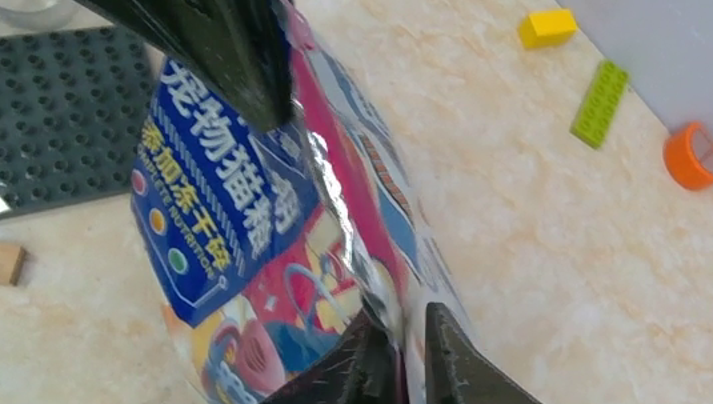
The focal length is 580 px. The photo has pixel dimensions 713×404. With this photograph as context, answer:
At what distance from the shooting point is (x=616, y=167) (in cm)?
52.9

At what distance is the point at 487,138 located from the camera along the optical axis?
0.506 metres

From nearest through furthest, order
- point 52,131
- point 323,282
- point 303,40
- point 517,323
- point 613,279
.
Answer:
point 303,40 < point 323,282 < point 52,131 < point 517,323 < point 613,279

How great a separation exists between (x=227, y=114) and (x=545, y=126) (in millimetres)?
387

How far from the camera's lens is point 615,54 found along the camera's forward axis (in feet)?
1.852

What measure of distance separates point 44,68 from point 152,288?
17.3cm

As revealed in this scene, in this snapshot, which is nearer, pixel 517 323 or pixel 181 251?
pixel 181 251

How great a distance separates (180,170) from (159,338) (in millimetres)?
191

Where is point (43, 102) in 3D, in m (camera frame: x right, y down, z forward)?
(-0.213, -0.068, 0.424)

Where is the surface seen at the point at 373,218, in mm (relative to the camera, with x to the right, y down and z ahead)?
(4, 4, 134)

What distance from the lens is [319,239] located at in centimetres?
17.9

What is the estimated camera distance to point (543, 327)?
45.7 cm

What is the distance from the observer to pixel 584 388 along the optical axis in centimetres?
44.6

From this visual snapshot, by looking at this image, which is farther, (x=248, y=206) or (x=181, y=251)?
(x=181, y=251)

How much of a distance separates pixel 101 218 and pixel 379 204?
329mm

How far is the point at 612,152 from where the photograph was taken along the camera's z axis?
21.02 inches

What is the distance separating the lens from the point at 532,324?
0.455m

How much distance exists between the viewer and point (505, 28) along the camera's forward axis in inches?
21.80

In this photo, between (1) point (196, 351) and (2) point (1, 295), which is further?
(2) point (1, 295)

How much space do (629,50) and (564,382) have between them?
0.330 metres

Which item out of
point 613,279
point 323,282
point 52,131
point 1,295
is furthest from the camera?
point 613,279

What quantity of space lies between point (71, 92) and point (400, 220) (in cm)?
36.7

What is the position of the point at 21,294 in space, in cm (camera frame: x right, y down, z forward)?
(-21.1, 5.9, 38.6)
